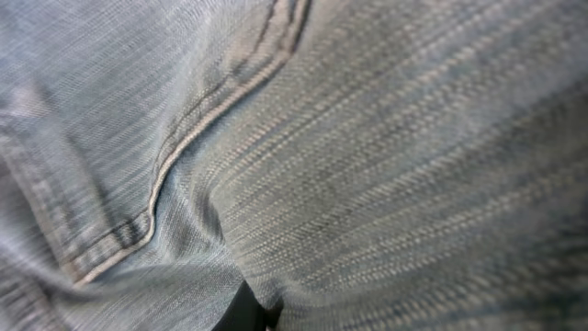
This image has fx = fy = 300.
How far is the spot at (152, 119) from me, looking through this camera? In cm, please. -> Depth: 11.7 centimetres.
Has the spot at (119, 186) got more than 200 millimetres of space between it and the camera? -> Nope
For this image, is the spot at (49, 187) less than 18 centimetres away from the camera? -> Yep
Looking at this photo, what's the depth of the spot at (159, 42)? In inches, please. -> Somewhere near 4.4 inches.
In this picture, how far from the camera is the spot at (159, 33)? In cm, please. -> The spot at (159, 33) sits about 11.0 centimetres away.
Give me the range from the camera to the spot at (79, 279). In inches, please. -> The depth is 5.4 inches.
